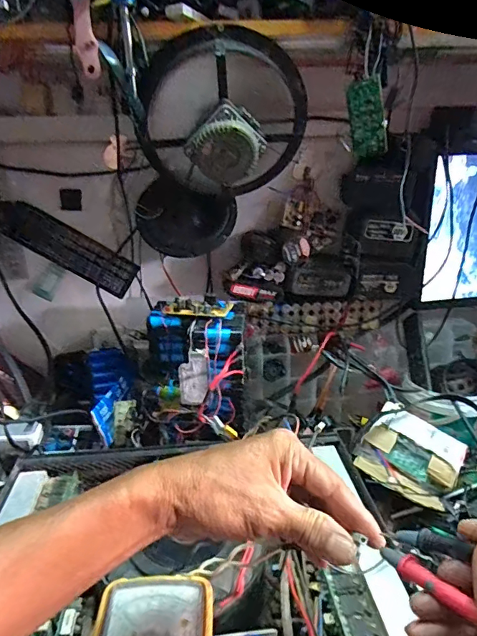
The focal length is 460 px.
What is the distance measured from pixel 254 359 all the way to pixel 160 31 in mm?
509

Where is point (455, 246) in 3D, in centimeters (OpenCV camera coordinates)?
(37.6, -12.5, 79.0)

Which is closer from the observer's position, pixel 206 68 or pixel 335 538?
pixel 335 538

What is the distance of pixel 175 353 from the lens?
2.232 feet

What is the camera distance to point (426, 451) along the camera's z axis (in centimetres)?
66.6

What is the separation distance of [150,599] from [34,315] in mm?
562

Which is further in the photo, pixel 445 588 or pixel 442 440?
pixel 442 440

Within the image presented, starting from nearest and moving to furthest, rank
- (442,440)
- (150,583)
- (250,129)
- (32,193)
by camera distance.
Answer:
(150,583) < (250,129) < (442,440) < (32,193)

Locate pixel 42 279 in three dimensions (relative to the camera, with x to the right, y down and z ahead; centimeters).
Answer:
(-34.6, -6.8, 80.5)

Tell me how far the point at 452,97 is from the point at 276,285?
44.8cm

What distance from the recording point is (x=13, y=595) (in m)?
0.249

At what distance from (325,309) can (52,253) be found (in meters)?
0.494

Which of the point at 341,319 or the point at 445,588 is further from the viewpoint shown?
the point at 341,319

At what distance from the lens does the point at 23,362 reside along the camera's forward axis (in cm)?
78.4

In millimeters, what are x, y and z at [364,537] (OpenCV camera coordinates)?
(83, 145, 301)

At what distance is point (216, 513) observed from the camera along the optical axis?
0.947ft

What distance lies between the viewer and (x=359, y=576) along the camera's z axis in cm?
44.6

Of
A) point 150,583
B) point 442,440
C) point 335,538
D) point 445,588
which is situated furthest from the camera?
point 442,440

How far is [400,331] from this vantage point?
84.0 centimetres

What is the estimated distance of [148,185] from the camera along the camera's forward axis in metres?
0.750

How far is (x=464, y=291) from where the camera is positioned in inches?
33.15

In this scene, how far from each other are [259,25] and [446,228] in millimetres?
446

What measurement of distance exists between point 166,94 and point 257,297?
351mm
